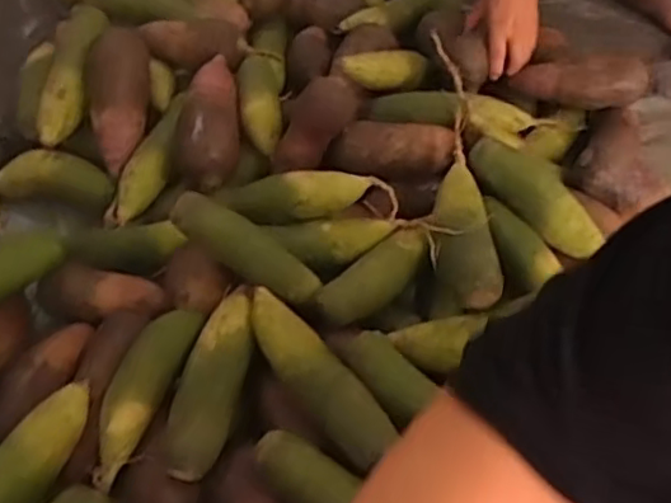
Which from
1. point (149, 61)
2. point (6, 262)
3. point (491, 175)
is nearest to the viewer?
point (6, 262)

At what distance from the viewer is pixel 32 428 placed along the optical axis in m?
0.679

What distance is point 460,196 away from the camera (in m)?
0.832

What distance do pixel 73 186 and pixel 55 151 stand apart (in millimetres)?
47

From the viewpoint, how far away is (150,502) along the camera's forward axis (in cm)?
68.4

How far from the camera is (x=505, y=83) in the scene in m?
1.044

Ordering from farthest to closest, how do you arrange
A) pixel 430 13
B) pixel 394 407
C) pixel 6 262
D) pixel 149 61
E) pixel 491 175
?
1. pixel 430 13
2. pixel 149 61
3. pixel 491 175
4. pixel 6 262
5. pixel 394 407

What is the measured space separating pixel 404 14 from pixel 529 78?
0.787ft

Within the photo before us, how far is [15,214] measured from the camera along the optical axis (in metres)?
0.984

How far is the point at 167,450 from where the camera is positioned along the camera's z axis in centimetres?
67.3

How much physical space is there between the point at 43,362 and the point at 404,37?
28.62 inches

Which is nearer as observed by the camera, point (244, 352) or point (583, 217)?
point (244, 352)

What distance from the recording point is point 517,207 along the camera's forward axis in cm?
86.3

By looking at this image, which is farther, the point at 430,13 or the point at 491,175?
the point at 430,13

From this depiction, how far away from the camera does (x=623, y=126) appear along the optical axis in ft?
3.368

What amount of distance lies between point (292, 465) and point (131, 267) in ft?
1.141

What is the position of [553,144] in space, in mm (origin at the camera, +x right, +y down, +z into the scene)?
(296, -146, 1002)

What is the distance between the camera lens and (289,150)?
0.903 meters

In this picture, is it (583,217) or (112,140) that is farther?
(112,140)

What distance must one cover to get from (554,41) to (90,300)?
2.632 ft

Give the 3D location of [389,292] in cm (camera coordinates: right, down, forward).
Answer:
(5.7, 4.3, 78.2)

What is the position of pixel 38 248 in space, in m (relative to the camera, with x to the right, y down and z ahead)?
(-0.314, -0.003, 0.810)

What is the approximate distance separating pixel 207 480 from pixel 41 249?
12.45 inches
